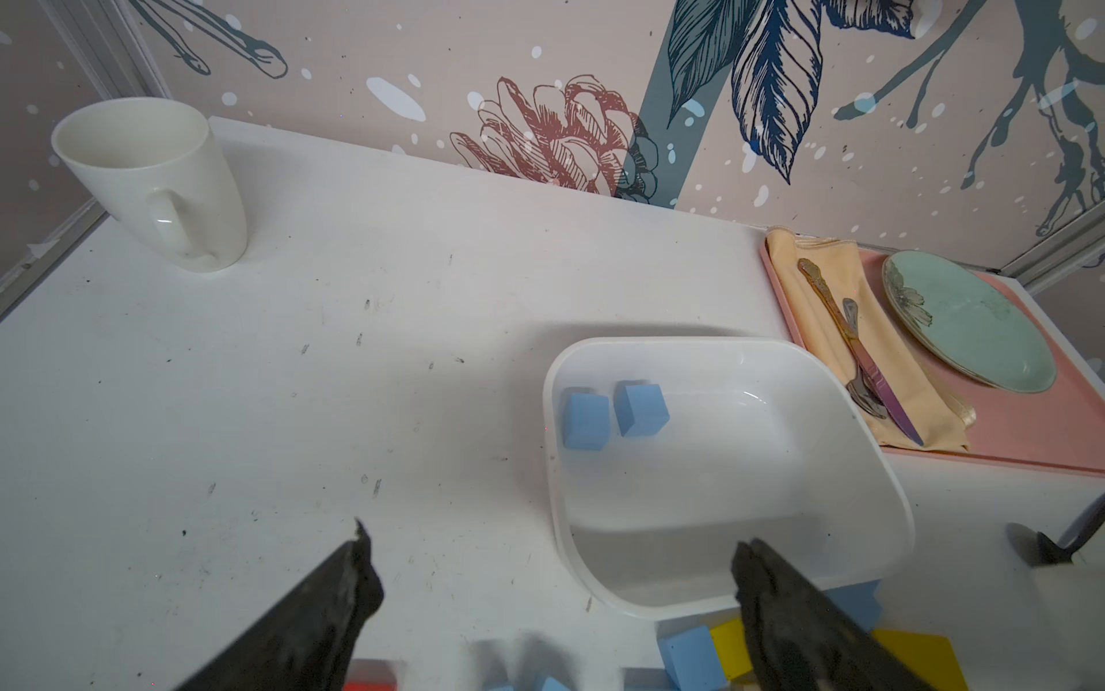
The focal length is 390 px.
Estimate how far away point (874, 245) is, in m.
0.590
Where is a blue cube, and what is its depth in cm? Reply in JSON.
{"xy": [639, 399], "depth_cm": 30.5}
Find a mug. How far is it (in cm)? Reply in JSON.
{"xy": [140, 150], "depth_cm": 28.7}
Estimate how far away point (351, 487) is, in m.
0.263
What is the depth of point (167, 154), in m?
0.297
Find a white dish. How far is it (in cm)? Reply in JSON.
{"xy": [765, 462], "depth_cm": 33.0}
